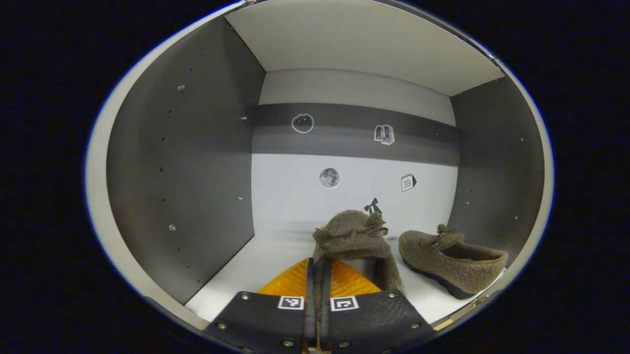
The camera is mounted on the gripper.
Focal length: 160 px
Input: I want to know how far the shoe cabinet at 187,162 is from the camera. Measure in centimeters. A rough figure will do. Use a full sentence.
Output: The distance between the lens and the shoe cabinet at 187,162 is 13 cm.
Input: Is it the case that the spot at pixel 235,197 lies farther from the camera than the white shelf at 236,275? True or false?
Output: True
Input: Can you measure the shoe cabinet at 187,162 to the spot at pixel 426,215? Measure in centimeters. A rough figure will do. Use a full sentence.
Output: The Euclidean distance from the shoe cabinet at 187,162 to the spot at pixel 426,215 measures 51 cm.
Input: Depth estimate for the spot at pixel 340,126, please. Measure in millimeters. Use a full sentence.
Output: Along the camera's viewing axis, the spot at pixel 340,126 is 319 mm out.
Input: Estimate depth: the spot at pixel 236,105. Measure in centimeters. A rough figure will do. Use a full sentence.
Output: The spot at pixel 236,105 appears at a camera distance of 22 cm.
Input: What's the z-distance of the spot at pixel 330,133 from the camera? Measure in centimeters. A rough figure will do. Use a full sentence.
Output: The distance from the camera to the spot at pixel 330,133 is 32 cm.
